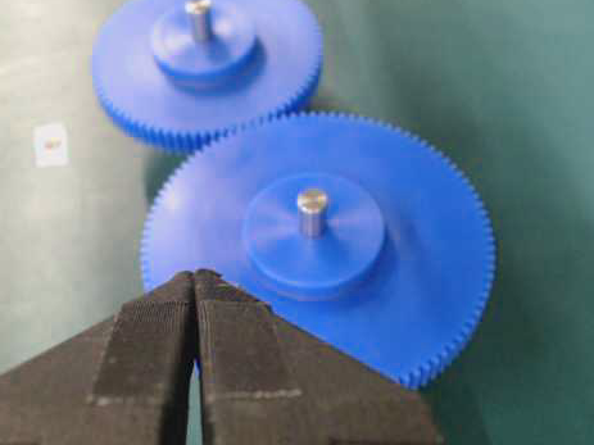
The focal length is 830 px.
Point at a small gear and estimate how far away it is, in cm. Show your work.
Location: (199, 60)
Edges: (99, 99), (312, 14)
Apparent size = √((312 - 99)² + (99 - 14)²) = 229 px
Real size ≈ 12.3 cm
Distance from the camera = focal length × real size / apparent size = 830 × 12.3 / 229 = 44.6 cm
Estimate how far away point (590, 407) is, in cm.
36.6
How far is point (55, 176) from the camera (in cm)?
47.2
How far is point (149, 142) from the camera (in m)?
0.422
